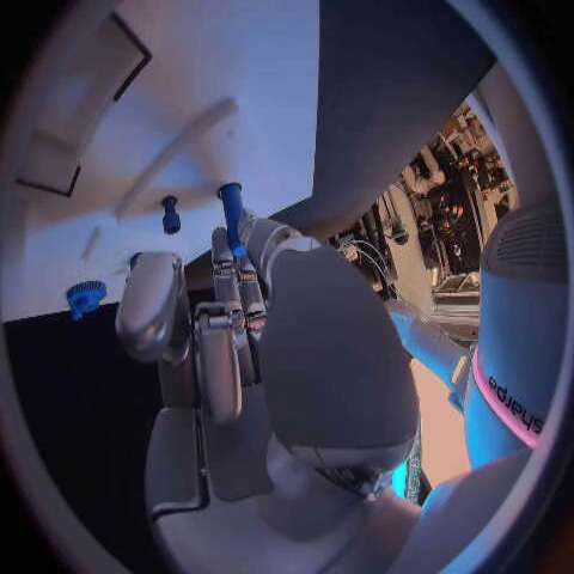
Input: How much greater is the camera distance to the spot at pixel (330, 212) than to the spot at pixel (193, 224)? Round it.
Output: 0.19 m
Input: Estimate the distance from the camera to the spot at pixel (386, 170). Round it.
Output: 0.22 m
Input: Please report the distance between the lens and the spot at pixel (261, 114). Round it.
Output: 0.08 m
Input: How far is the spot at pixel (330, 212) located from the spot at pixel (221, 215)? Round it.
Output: 0.26 m
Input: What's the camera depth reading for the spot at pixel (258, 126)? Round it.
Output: 0.08 m
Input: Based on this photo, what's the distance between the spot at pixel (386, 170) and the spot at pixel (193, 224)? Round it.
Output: 0.30 m
